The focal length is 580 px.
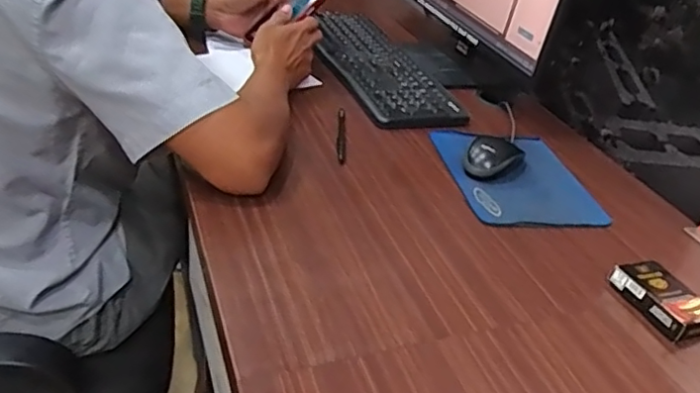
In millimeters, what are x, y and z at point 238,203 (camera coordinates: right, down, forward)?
(-119, 8, 624)

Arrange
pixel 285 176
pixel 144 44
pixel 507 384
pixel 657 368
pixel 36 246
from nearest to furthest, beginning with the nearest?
pixel 507 384 < pixel 657 368 < pixel 144 44 < pixel 285 176 < pixel 36 246

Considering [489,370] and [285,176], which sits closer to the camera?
[489,370]

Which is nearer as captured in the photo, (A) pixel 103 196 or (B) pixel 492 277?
(B) pixel 492 277

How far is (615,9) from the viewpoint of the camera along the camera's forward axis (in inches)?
33.61

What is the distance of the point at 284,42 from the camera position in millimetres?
849

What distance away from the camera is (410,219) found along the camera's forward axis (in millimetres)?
638

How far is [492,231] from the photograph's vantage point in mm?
641

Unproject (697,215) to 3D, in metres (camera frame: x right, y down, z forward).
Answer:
(0.455, 0.025, 0.743)

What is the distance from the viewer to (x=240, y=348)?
0.47m

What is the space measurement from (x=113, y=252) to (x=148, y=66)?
1.143 ft

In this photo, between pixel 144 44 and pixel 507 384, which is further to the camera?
pixel 144 44

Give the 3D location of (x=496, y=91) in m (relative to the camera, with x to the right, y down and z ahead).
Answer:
(0.251, -0.179, 0.987)

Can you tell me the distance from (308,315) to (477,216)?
0.844 ft

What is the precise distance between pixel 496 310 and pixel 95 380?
0.62 metres

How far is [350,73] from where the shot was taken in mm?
925

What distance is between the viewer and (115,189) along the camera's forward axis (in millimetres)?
839

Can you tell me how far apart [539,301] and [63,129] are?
1.814ft

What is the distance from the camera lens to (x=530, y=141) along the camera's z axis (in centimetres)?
83.3

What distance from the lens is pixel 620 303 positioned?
57.3 cm

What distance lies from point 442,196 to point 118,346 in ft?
1.79

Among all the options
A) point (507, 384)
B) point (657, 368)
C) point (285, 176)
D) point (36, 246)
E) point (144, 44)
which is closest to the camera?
point (507, 384)

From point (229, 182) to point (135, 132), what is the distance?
0.384 feet
